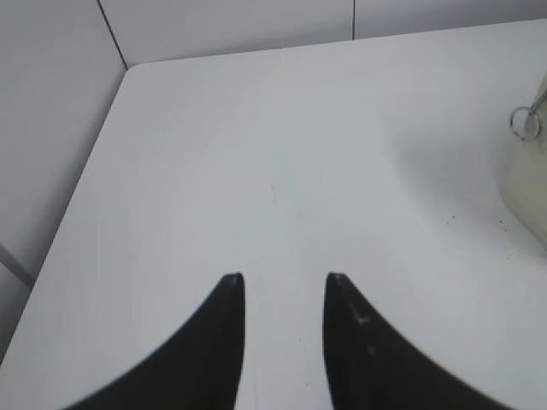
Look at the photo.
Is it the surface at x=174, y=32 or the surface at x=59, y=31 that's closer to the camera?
surface at x=59, y=31

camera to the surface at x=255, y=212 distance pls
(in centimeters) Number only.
45.7

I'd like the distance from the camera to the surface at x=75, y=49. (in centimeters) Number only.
57.5

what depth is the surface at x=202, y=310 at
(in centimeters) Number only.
9.4

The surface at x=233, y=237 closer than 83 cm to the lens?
Yes

